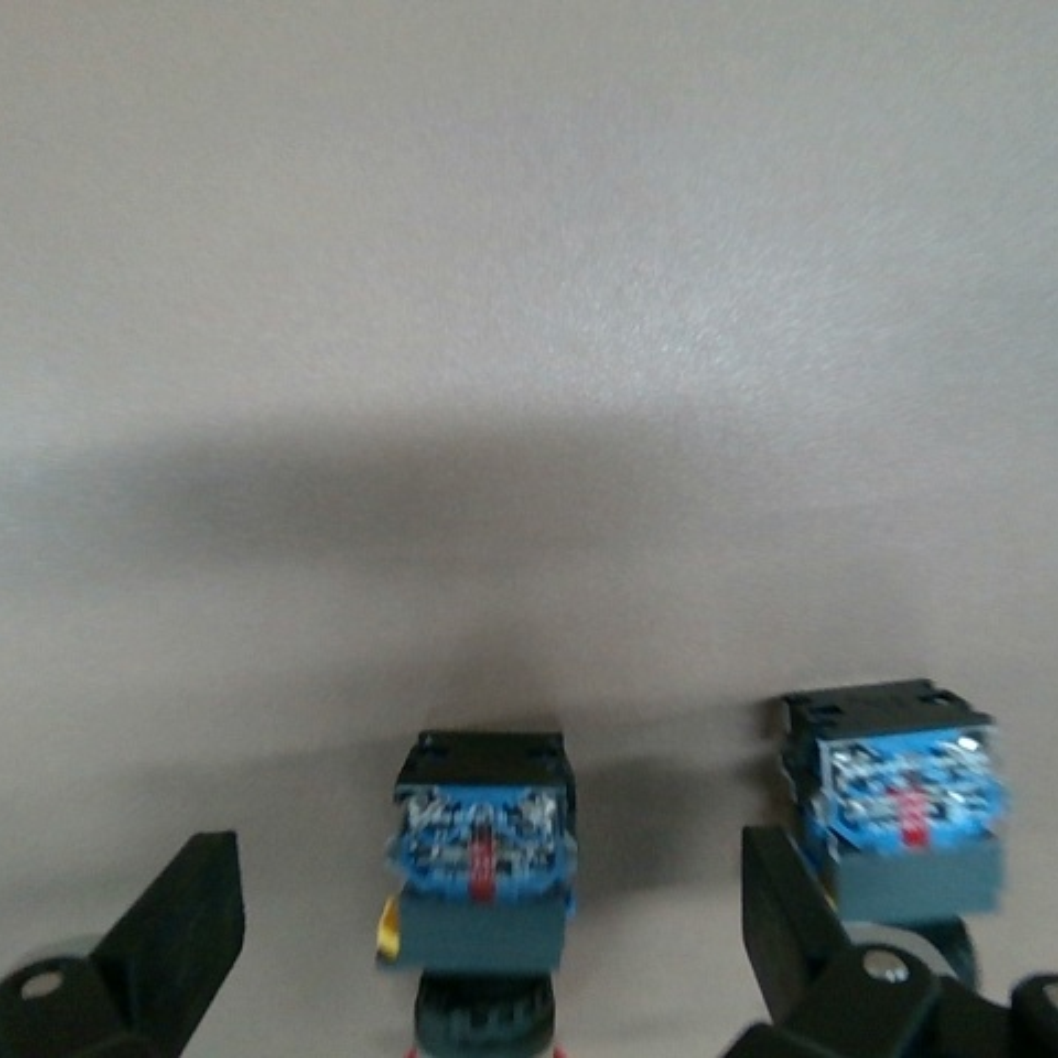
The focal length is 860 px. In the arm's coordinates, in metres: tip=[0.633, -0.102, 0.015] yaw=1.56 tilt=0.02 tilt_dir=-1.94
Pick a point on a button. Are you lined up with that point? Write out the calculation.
Button: pixel (477, 871)
Going straight down, the gripper lands at: (491, 842)
Offset right in the image ≈ -0.002 m
Offset up in the image ≈ -0.004 m
Image right, in the arm's axes = (cos(yaw), sin(yaw)) = (cos(1.56), sin(1.56)) = (0.011, 1.000)
Image up, in the arm's axes = (-sin(yaw), cos(yaw)) = (-1.000, 0.011)
Move = offset right × image right + offset up × image up = -0.002 × (0.011, 1.000) + (-0.004) × (-1.000, 0.011) = (0.004, -0.002) m
New position = tip + move = (0.633, -0.102) + (0.004, -0.002) = (0.637, -0.104) m
Length of the move = √(0.004² + (-0.002)²) = 0.004 m
Lined up (within 0.02 m)? 0.004 < 0.02, so yes
